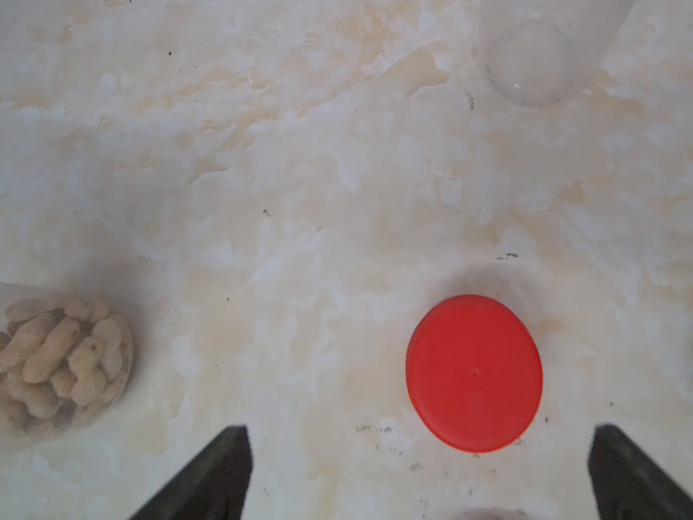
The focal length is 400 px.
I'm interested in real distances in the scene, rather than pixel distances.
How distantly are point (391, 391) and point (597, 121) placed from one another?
19.3 cm

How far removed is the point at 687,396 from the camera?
189mm

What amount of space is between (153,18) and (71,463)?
0.886ft

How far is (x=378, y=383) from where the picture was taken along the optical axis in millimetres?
231

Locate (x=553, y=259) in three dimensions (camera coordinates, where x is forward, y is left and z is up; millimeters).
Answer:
(215, -119, 0)

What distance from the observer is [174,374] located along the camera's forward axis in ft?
0.86

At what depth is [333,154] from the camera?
0.845ft

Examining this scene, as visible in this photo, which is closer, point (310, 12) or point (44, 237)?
point (310, 12)

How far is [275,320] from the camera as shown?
251 mm

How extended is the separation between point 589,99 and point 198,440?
29.5 cm

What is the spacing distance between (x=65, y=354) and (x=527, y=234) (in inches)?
9.78

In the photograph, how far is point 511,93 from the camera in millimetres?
223

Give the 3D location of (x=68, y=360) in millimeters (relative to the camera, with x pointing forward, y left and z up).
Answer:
(235, 135, -45)

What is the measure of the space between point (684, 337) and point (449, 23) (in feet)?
0.74

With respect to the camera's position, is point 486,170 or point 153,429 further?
point 153,429

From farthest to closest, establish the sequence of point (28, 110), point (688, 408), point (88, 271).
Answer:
point (28, 110)
point (88, 271)
point (688, 408)

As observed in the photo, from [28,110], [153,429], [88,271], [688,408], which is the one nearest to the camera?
[688,408]

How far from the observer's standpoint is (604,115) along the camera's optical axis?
217mm

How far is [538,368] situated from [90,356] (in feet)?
0.74

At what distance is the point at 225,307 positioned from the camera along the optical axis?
0.853 ft

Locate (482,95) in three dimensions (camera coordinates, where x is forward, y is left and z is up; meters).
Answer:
(0.238, -0.086, 0.097)

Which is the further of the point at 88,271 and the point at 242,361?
the point at 88,271

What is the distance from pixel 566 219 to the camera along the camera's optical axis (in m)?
0.22
